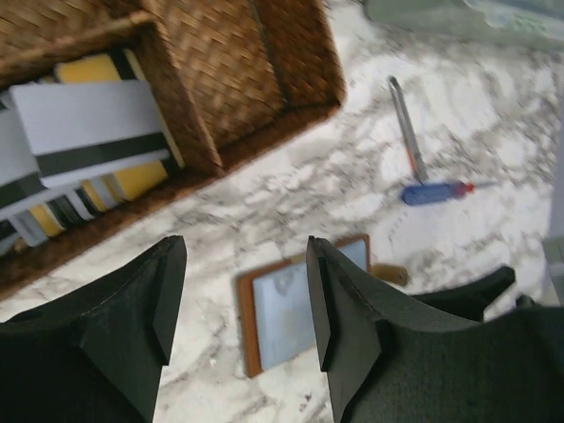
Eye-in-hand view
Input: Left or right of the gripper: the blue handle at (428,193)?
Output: In this image, the blue handle at (428,193) sits on the gripper's right.
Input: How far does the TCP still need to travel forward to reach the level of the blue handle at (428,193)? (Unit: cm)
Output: The forward offset of the blue handle at (428,193) from the gripper's fingertips along the tool axis is 19.3cm.
